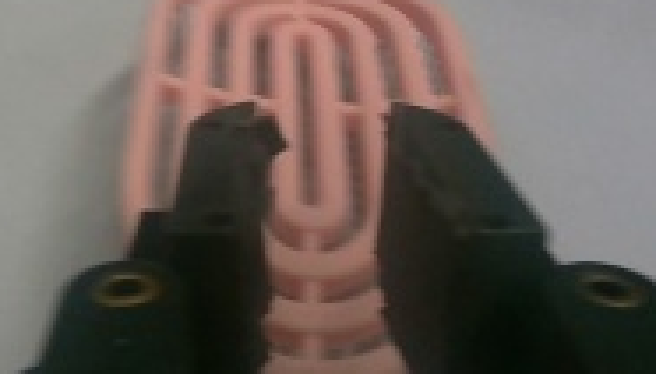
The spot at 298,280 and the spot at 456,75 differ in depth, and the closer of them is the spot at 298,280.
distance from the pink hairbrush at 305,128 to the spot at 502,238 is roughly 9.0 cm
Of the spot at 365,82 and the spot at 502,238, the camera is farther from the spot at 365,82.
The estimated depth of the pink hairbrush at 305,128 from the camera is 16.5 cm.
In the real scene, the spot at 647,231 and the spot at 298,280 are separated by 11.8 cm, point to point.
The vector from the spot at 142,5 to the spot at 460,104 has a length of 10.6 cm.
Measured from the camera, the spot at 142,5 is 22.5 cm away.
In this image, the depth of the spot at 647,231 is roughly 20.6 cm.
